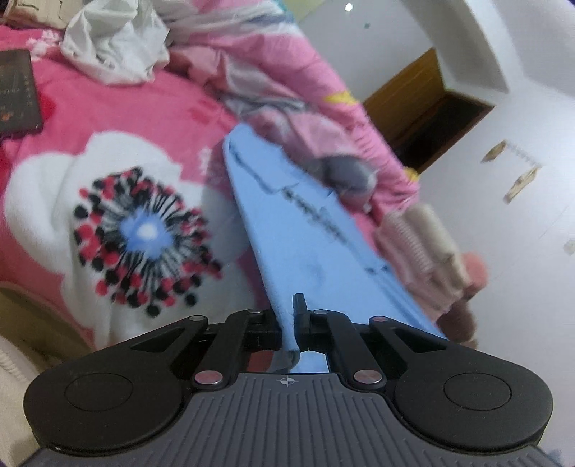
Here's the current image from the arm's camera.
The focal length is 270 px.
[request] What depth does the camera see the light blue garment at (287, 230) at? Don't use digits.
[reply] three hundred seventy-one millimetres
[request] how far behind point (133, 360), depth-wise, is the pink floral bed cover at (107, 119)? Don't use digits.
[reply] one hundred forty-six millimetres
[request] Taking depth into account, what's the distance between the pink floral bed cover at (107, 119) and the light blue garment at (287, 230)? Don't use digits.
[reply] two hundred sixty-nine millimetres
